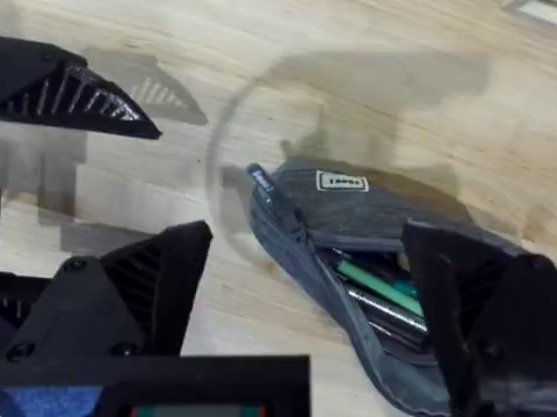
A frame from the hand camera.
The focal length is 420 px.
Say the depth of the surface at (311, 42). Its depth is about 32.3 centimeters.
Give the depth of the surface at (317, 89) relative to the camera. Its depth is about 33.0 centimeters.
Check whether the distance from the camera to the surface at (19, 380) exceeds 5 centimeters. Yes
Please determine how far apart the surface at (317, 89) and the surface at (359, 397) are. Roughly 27.5 centimeters.
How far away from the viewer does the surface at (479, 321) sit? Estimated at 11.5 centimeters.
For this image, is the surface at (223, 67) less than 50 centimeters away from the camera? Yes
